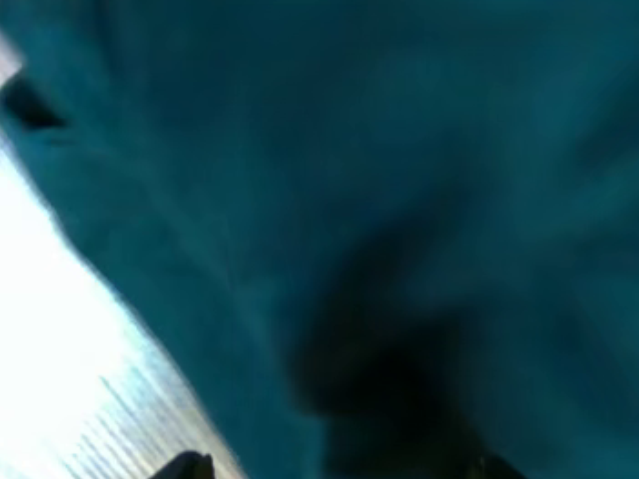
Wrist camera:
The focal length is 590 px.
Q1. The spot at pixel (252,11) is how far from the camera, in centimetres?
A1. 12.4 centimetres

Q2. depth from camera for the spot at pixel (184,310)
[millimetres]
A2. 148 millimetres

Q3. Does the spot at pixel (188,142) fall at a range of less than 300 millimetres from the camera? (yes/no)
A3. yes

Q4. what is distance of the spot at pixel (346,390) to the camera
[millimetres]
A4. 148 millimetres

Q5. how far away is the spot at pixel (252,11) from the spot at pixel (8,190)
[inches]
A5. 2.8 inches

